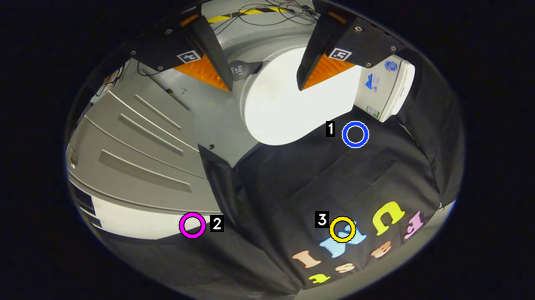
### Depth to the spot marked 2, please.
11.2 inches.

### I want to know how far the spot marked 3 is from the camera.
29.8 inches.

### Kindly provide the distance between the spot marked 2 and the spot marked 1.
51.2 inches.

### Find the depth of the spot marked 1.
39.7 inches.

